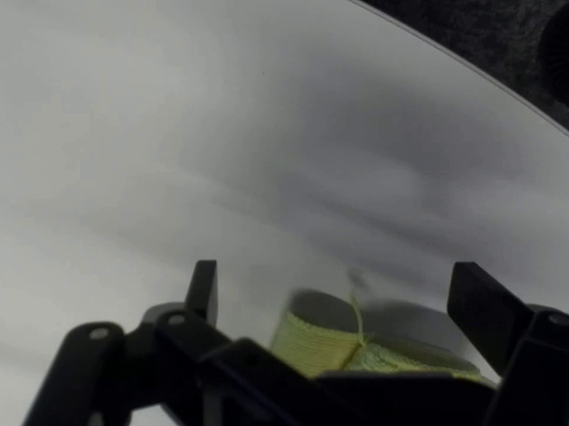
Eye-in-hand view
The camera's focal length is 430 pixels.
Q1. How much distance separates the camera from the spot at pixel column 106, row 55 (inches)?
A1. 7.5

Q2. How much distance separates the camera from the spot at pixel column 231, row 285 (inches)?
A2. 8.3

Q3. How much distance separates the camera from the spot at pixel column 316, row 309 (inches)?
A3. 8.4

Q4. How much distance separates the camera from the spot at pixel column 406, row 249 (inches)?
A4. 8.4

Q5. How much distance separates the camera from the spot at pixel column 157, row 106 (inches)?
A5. 7.7

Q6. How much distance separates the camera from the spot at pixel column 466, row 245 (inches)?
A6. 8.4

